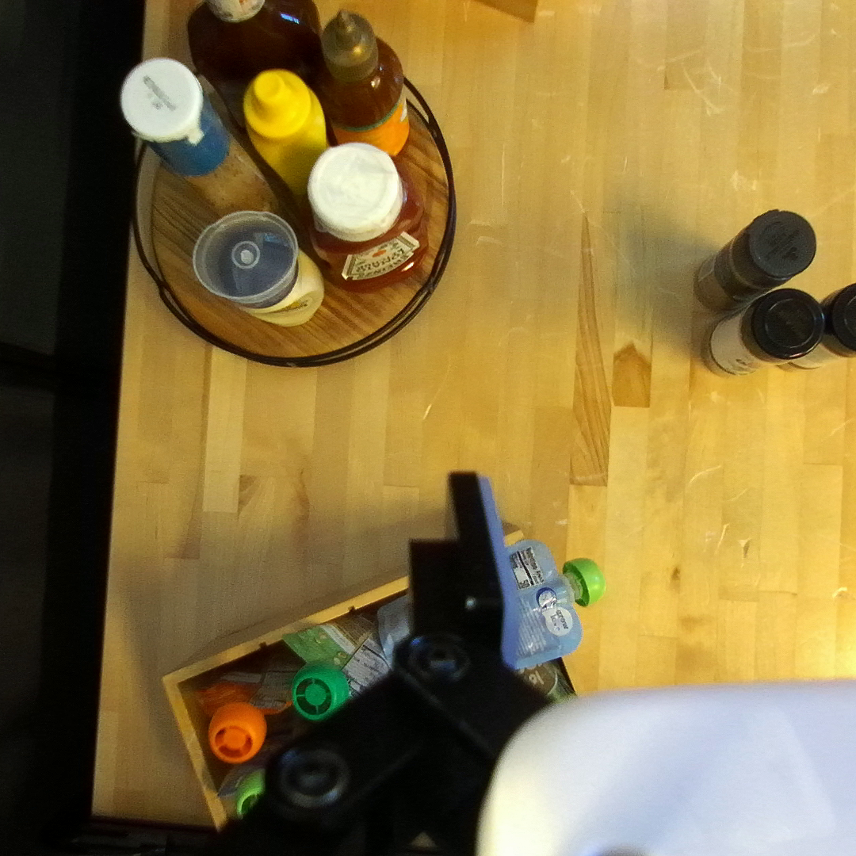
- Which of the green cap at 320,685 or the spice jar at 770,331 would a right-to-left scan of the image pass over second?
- The green cap
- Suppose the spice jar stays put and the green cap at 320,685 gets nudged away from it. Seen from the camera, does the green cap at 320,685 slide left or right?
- Left
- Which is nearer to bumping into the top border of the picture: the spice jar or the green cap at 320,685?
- The spice jar
